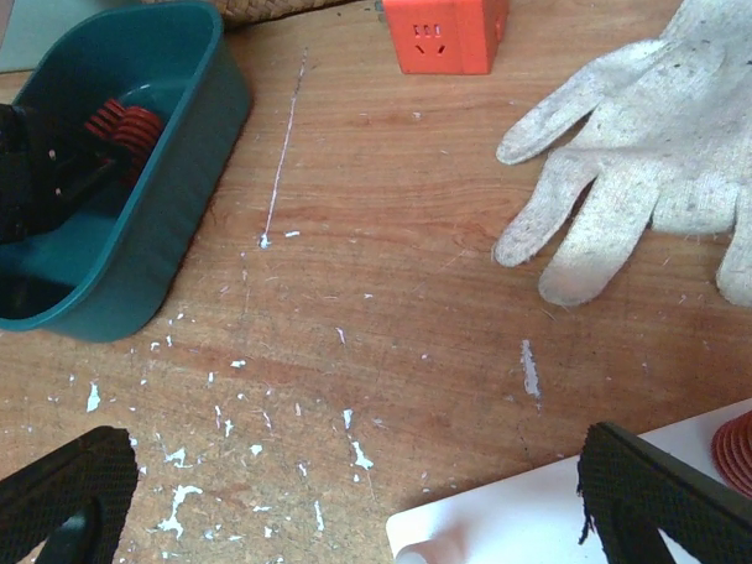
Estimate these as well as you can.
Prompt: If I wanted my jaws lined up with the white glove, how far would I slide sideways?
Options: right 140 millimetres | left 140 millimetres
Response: right 140 millimetres

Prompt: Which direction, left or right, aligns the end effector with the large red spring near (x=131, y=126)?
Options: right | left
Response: left

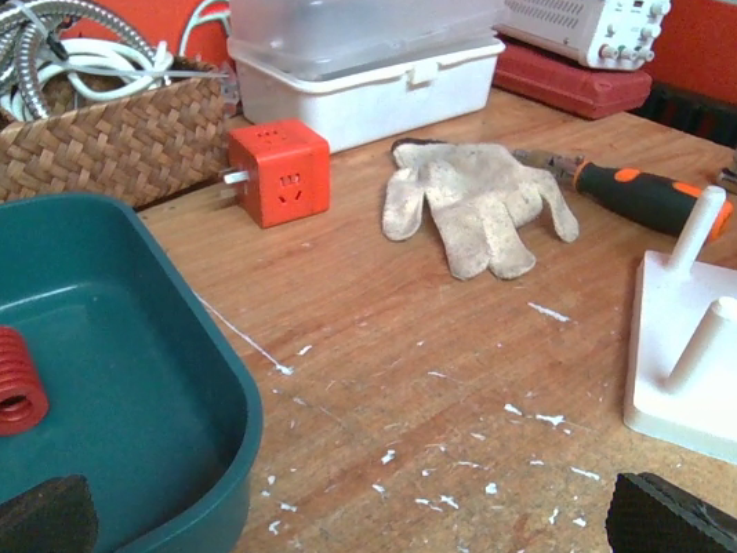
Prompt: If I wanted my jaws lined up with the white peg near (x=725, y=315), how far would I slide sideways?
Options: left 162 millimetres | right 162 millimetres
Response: right 162 millimetres

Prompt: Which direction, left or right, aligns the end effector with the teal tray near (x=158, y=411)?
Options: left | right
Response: left

